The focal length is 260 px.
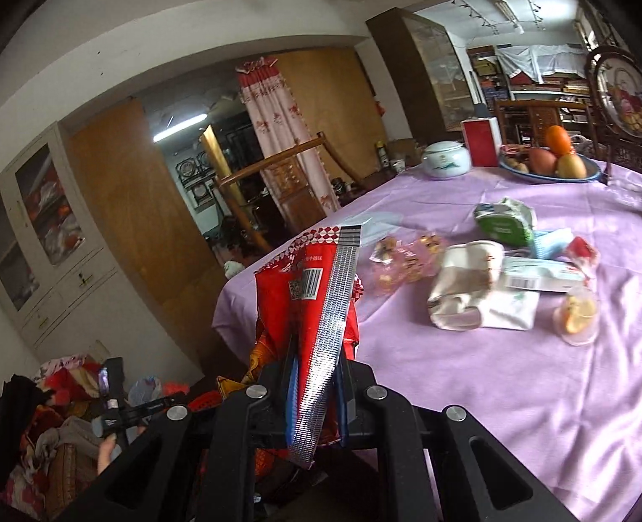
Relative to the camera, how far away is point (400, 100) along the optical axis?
2.216 meters

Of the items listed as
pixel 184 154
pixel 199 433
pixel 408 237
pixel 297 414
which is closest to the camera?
pixel 199 433

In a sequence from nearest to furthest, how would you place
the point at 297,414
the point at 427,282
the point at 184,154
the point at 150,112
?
the point at 297,414
the point at 427,282
the point at 150,112
the point at 184,154

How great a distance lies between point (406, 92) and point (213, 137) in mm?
2774

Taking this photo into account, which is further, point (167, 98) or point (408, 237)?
point (167, 98)

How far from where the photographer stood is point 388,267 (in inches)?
13.12

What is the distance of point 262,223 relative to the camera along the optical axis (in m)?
3.529

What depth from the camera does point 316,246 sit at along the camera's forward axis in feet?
0.397

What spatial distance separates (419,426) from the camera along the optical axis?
63mm

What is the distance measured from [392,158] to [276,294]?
2671 millimetres

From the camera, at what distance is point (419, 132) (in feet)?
7.500

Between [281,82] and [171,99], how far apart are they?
1.060 meters

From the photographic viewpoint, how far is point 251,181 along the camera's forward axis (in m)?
3.844

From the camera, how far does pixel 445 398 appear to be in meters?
0.168

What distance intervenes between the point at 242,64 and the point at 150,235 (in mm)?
1436

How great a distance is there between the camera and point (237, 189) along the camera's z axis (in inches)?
147.23

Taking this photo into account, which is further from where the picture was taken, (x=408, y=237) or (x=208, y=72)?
(x=208, y=72)

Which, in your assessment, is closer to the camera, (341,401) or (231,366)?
(341,401)

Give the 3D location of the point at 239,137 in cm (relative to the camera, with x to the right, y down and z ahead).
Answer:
(-130.2, -200.8, 368.0)

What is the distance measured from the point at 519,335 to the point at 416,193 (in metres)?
0.455

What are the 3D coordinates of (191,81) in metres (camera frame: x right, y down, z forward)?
(-1.044, -1.497, 1.543)

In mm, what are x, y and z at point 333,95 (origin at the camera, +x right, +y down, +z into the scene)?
(116, -1540, 2056)

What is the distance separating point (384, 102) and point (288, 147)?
51.99 inches
